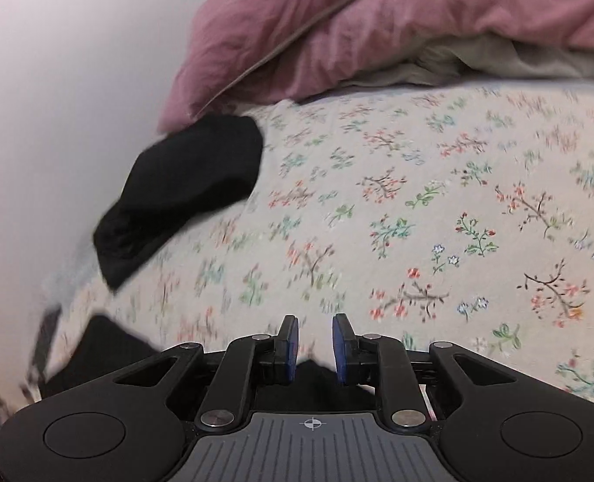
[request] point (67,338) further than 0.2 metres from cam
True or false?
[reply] True.
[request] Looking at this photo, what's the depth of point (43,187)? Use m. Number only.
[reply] 0.951
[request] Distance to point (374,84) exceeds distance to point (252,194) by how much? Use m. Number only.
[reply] 0.084
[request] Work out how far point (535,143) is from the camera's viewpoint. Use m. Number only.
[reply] 0.264
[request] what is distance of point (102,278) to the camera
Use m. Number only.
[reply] 0.490
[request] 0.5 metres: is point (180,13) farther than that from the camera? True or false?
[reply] True.
